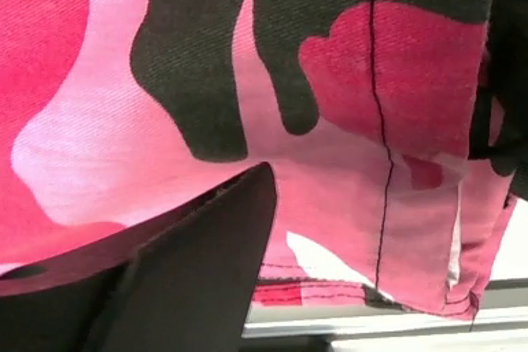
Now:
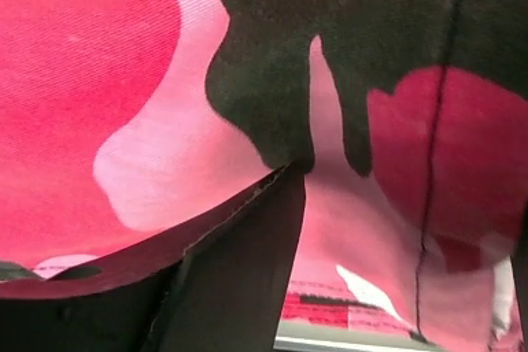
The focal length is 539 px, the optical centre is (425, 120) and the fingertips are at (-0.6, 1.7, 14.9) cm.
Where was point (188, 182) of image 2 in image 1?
[117, 166]
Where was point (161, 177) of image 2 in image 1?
[86, 163]
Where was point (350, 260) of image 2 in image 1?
[299, 224]
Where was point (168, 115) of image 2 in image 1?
[88, 95]
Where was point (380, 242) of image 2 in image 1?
[330, 194]
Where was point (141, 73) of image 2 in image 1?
[50, 56]
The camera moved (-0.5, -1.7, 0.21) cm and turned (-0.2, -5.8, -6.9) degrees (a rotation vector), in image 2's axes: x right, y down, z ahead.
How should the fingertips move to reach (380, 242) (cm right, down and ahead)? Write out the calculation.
Same point in image 1: (330, 194)
Lens distortion: small
With the camera's turn undone = (330, 194) rotated by (0.2, 5.8, 6.9) degrees = (377, 183)
Disparity in y = 183 − 242 = -59 px
Pixels from centre = 183 − 120 = 63 px
Depth = (focal length × move down − pixels from centre × move ahead) ÷ disparity = (539 × (-1.7) − 63 × 0.21) ÷ (-59) = (-916.3 − 13.23) ÷ (-59) = -929.53 ÷ (-59) = 15.8 cm
Right of the camera = (x − centre x) × depth ÷ focal length = (380 − 425) × 15.8 ÷ 539 = -1.3 cm
Down from the camera = (y − centre y) × depth ÷ focal length = (242 − 120) × 15.8 ÷ 539 = 3.6 cm
Offset = (right, down, depth) − fingertips = (-1.3, 3.6, 15.8) − (-0.6, 1.7, 14.9) = (-0.7, 1.9, 0.9) cm
Between the fingers? maybe
